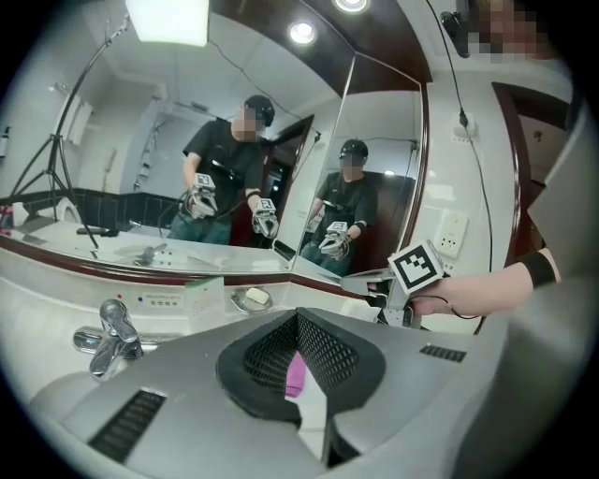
**Is the spot at <208, 345> nearer than 110 mm to the camera or not? Write 1 for yes and 0 for no.**
1

**Is the spot at <301, 219> nearer than 2000 mm to the camera or not? Write 1 for yes and 0 for no.**
1

**Is the spot at <353, 295> nearer than 200 mm to the camera or not? Write 1 for yes and 0 for no.**
0

